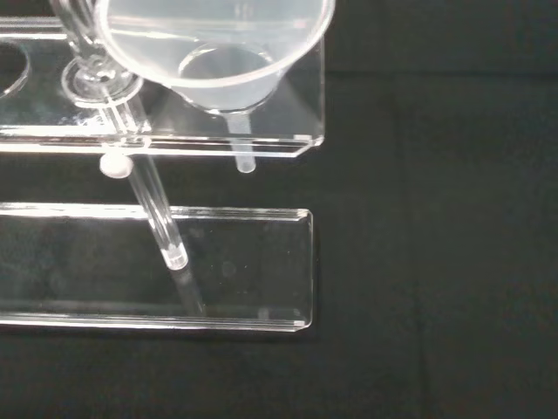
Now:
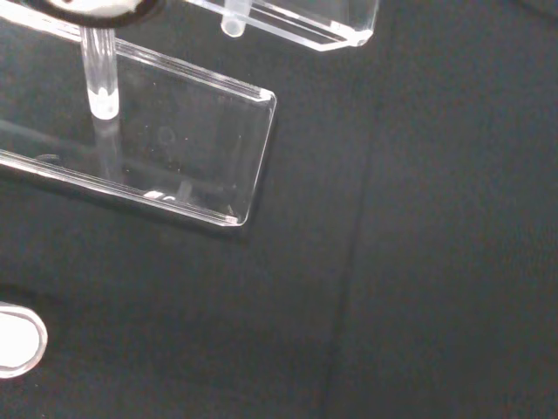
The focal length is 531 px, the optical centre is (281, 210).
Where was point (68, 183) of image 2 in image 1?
[161, 329]
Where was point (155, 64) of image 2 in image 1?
[209, 216]
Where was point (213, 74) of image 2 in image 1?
[255, 210]
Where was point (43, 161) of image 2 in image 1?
[138, 315]
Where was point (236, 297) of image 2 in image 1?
[321, 391]
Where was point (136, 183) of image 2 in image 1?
[214, 314]
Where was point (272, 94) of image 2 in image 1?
[307, 211]
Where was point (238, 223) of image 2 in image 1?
[306, 324]
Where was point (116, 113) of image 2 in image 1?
[186, 262]
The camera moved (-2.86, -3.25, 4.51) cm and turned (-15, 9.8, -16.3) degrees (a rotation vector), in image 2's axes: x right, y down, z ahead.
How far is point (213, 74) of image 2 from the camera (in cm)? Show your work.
In image 1: (255, 210)
Lens distortion: small
Corrected for the turn = (255, 210) rotated by (15, -9.8, 16.3) degrees = (182, 46)
Parallax in x = 182 - 213 = -31 px
Pixels from centre = 182 - 281 = -99 px
Depth = (focal length * move right - pixels from centre * move ahead) / parallax = (531 * (-2.86) - (-99) * 4.51) / (-31) = (-1518.66 - (-446.49)) / (-31) = -1072.17 / (-31) = 34.6 cm
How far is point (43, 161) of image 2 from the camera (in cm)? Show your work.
In image 1: (138, 315)
Lens distortion: small
Corrected for the turn = (138, 315) rotated by (15, -9.8, 16.3) degrees = (32, 118)
Parallax in y = 118 - 161 = -43 px
Pixels from centre = 118 - 210 = -92 px
Depth = (focal length * move down - pixels from centre * move ahead) / parallax = (531 * (-3.25) - (-92) * 4.51) / (-43) = (-1725.75 - (-414.92)) / (-43) = -1310.83 / (-43) = 30.5 cm
